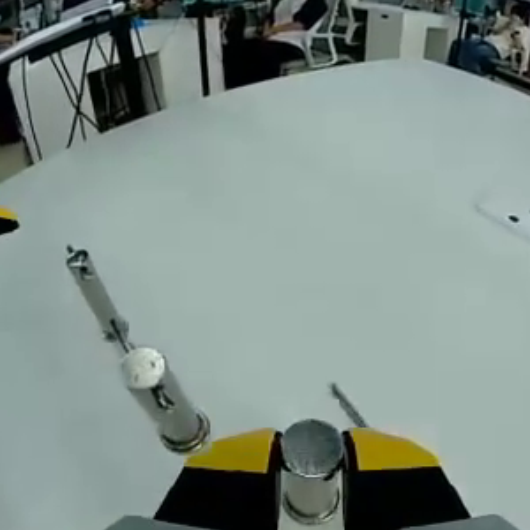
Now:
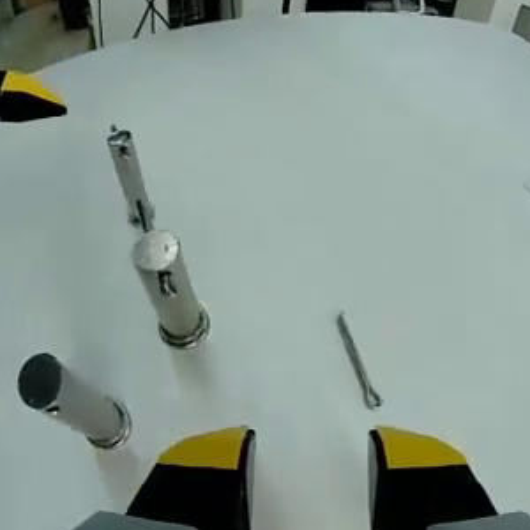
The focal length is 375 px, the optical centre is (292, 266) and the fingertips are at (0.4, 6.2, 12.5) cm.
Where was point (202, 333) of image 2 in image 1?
[205, 434]
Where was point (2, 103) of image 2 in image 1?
out of view
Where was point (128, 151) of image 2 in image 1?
[88, 270]
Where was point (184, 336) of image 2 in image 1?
[188, 441]
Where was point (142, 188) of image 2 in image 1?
[110, 305]
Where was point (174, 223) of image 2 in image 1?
[149, 332]
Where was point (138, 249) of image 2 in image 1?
[125, 370]
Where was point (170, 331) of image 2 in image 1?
[173, 438]
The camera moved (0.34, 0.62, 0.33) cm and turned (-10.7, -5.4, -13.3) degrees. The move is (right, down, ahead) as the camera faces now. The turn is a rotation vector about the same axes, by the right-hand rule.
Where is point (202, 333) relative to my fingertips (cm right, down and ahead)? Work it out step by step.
Same point in image 1: (205, 434)
Lens distortion: too large to triangulate
Estimated depth ≈ 17.7 cm
Right of the camera ≈ -4.4 cm
Down from the camera ≈ 3.3 cm
Offset = (right, down, depth) - fingertips = (-4.4, 3.3, 17.7) - (0.4, 6.2, 12.5) = (-4.8, -2.9, 5.2) cm
Between the fingers? no
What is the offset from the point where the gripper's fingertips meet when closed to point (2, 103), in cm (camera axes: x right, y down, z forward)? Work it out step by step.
Same point in image 1: out of view, so can't triangulate
Estimated depth ≈ 15.6 cm
Right of the camera ≈ -17.1 cm
Down from the camera ≈ -9.6 cm
Offset = (right, down, depth) - fingertips = (-17.1, -9.6, 15.6) - (0.4, 6.2, 12.5) = (-17.5, -15.8, 3.1) cm
Between the fingers? no
